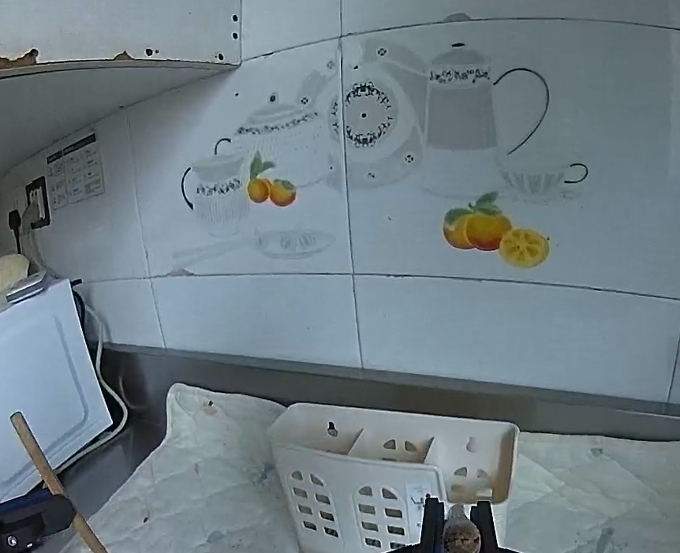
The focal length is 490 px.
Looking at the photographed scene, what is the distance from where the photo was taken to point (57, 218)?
75.2 cm

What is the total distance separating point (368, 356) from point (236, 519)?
230mm

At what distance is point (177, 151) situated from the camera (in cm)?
58.2

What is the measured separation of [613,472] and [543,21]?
430 mm

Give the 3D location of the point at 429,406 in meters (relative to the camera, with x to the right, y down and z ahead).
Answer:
(0.092, 0.134, 0.484)

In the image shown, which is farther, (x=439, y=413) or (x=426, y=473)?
(x=439, y=413)

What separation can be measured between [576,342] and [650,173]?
177 millimetres

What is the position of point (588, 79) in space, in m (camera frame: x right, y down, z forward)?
(0.196, -0.182, 0.355)

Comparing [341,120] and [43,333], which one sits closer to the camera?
[341,120]

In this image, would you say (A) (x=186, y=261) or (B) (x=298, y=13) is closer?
(B) (x=298, y=13)

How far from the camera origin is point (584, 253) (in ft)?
1.292

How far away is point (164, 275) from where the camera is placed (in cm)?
65.2

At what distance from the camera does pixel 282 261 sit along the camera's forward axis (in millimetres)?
549

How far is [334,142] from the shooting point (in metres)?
0.482

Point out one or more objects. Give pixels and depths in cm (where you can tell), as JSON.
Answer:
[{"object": "holder", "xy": [390, 480], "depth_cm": 32.0}, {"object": "white microwave", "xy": [3, 386]}]

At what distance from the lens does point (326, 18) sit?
17.78 inches

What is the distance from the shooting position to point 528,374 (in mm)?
448

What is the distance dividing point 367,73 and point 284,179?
142 mm
